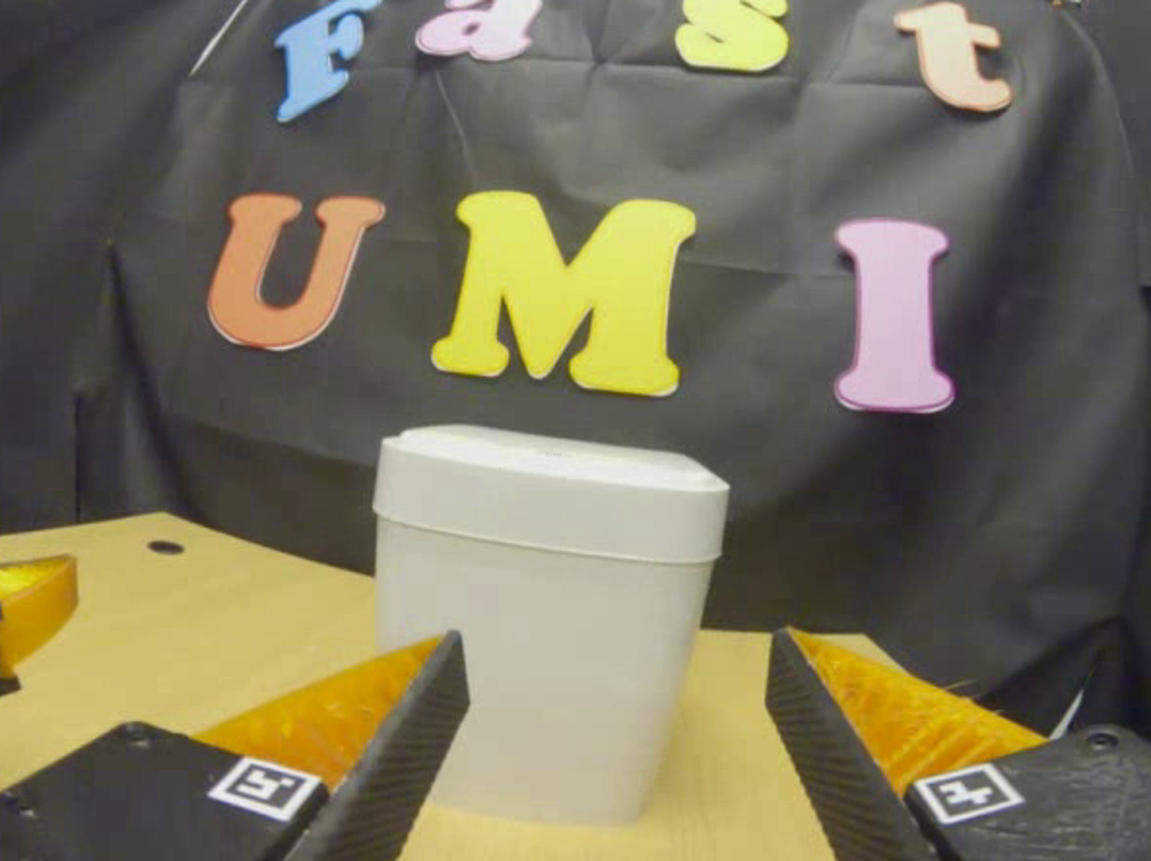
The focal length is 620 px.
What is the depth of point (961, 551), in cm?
75.4
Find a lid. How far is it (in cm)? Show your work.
Position in the image: (558, 493)
Endpoints: (379, 469), (724, 516)
Span in pixels = √((724 − 379)² + (516 − 469)²) = 348 px
Actual span ≈ 18.8 cm
Distance = focal length × actual span / span in pixels = 620 × 18.8 / 348 = 33.5 cm
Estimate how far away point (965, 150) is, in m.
0.80
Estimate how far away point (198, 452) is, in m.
0.84
